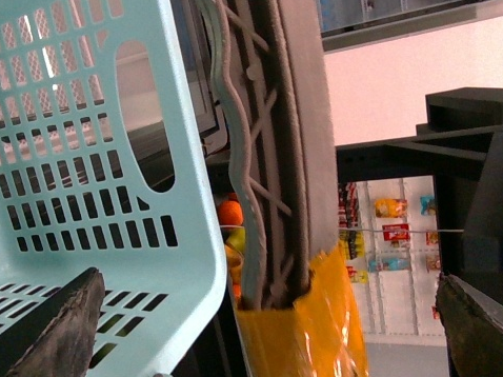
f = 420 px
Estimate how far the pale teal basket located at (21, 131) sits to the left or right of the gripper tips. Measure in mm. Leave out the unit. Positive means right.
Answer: -172
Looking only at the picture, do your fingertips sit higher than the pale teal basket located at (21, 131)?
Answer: no
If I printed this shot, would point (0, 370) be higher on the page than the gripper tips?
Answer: no
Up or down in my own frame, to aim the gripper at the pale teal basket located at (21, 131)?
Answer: down
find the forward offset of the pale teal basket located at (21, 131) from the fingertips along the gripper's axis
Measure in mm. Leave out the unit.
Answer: 229
